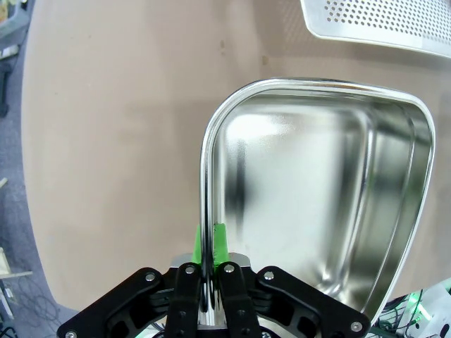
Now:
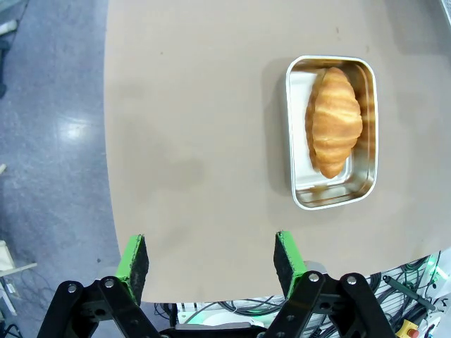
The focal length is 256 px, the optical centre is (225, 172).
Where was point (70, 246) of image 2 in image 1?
hidden
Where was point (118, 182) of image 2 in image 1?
[33, 201]
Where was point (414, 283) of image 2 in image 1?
[391, 322]
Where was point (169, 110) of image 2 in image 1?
[62, 143]
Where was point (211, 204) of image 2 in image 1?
[99, 228]
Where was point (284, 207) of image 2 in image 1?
[168, 237]
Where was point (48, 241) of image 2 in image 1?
hidden
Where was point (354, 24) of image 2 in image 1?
[247, 34]
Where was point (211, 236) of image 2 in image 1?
[104, 257]
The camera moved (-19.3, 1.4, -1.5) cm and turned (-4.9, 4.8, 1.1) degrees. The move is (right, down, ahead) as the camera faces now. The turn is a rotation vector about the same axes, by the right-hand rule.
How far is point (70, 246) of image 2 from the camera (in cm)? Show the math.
In image 1: hidden, so can't triangulate
Depth ≈ 121.5 cm
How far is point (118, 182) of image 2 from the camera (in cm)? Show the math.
In image 1: (33, 201)
Lens distortion: too large to triangulate
Depth ≈ 32.3 cm
